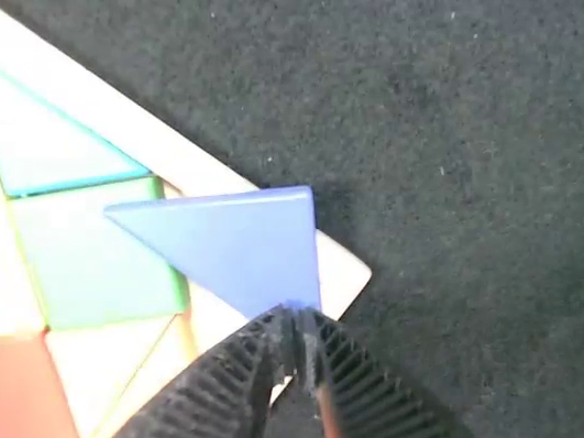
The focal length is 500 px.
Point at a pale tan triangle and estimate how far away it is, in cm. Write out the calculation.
Location: (96, 360)
Edge pixels: (58, 331), (129, 379)
Size in the image = sqrt((129 - 58)^2 + (379 - 331)^2) = 86 px
True size ≈ 2.4 cm
Distance = focal length * true size / size in the image = 500 * 2.4 / 86 = 14.0 cm
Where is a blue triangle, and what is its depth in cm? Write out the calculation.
Location: (44, 153)
Edge pixels: (11, 196), (65, 115)
Size in the image = sqrt((65 - 11)^2 + (196 - 115)^2) = 97 px
True size ≈ 2.5 cm
Distance = focal length * true size / size in the image = 500 * 2.5 / 97 = 12.9 cm
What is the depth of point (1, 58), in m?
0.117
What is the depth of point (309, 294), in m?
0.134
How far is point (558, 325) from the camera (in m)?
0.142
